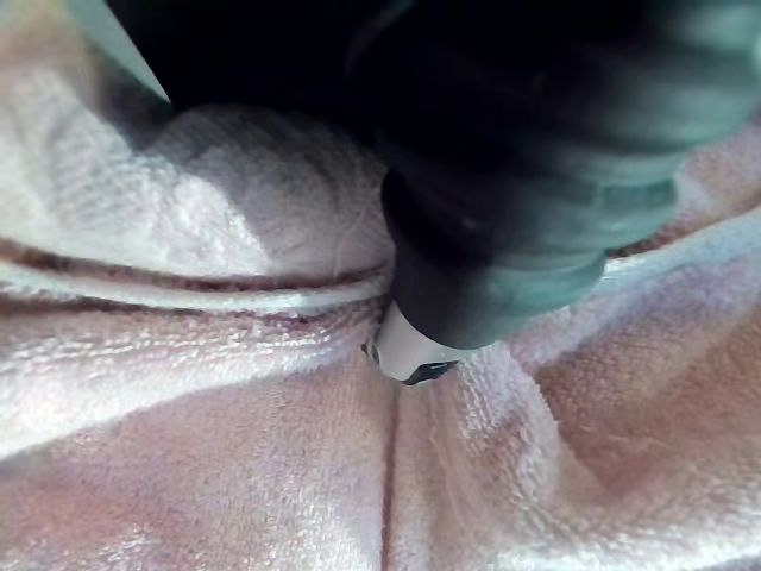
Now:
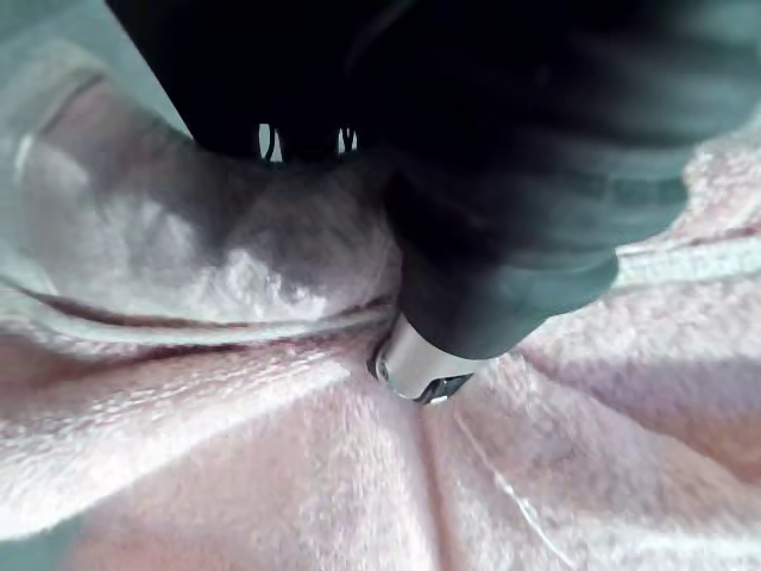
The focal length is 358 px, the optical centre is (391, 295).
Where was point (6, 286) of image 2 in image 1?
out of view
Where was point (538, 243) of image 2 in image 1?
on the gripper
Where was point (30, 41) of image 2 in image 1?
out of view
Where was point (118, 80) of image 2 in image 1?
out of view
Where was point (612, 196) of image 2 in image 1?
on the gripper
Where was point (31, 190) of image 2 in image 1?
out of view
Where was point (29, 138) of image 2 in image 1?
out of view
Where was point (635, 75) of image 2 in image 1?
on the gripper
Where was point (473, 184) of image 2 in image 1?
on the gripper
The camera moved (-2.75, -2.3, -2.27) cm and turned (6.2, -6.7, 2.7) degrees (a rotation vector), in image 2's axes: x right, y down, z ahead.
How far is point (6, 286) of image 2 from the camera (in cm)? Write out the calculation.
Match in image 1: out of view, so can't triangulate
Depth by eye ≈ 10.2 cm
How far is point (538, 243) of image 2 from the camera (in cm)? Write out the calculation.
Match in image 1: it moves with the camera, so can't triangulate
Depth by eye ≈ 6.7 cm
